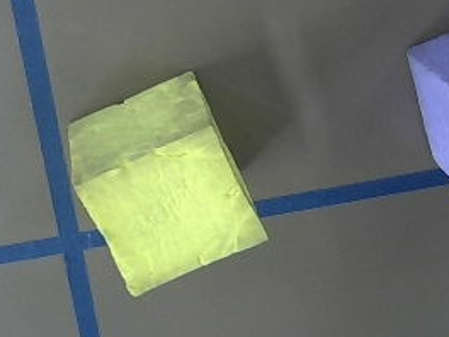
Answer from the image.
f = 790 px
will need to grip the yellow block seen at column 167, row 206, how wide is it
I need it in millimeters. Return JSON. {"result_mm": 61}
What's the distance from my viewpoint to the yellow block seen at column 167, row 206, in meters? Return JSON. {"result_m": 0.311}
